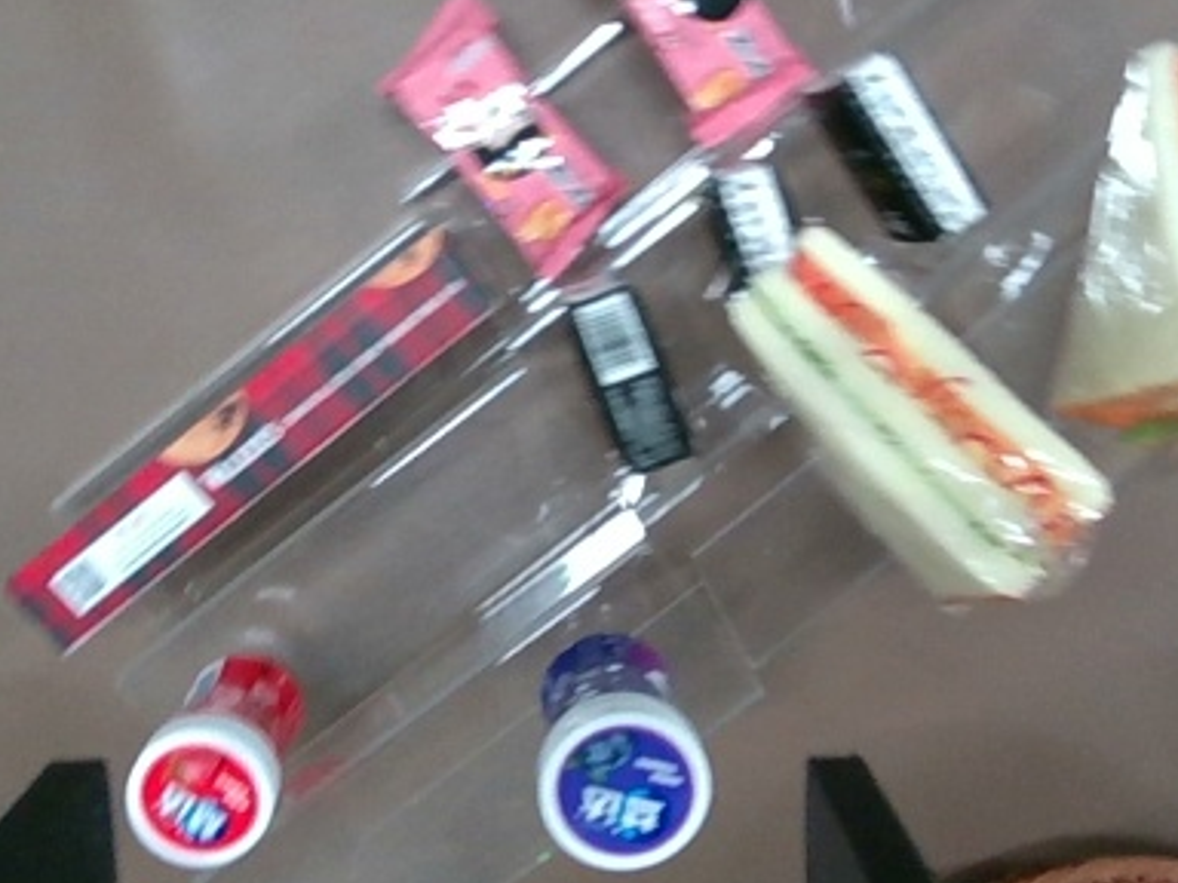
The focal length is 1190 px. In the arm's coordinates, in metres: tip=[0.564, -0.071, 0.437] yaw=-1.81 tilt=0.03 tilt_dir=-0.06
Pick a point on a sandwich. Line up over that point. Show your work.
Sandwich: at (943, 461)
Going straight down, the gripper lands at: (534, 379)
Gap right in the picture: about 0.134 m
Gap up in the picture: about -0.003 m
Picture right, in the arm's axes = (cos(yaw), sin(yaw)) = (cos(-1.81), sin(-1.81)) = (-0.237, -0.972)
Picture up, in the arm's axes = (-sin(yaw), cos(yaw)) = (0.972, -0.237)
Move = gap right * picture right + gap up * picture up = 0.134 * (-0.237, -0.972) + (-0.003) * (0.972, -0.237) = (-0.035, -0.130) m
Target = tip + move = (0.564, -0.071) + (-0.035, -0.130) = (0.529, -0.201) m
Length of the move = sqrt((-0.035)^2 + (-0.130)^2) = 0.135 m
Lined up before the move (within 0.02 m)? 0.135 >= 0.02, so no
